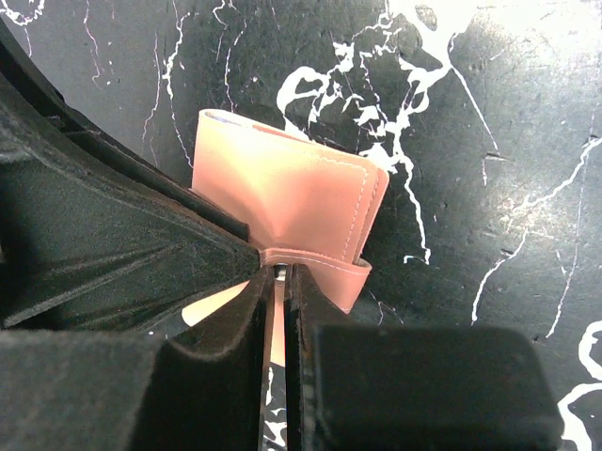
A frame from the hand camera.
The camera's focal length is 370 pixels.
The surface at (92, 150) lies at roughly 4 inches from the camera.
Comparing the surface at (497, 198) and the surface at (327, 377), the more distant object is the surface at (497, 198).
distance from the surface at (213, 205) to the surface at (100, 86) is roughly 3 inches
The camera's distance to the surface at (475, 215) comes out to 5 inches.
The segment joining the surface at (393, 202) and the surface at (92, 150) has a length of 4 inches.
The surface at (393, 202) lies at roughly 6 inches from the camera.
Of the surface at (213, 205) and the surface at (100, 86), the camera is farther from the surface at (100, 86).
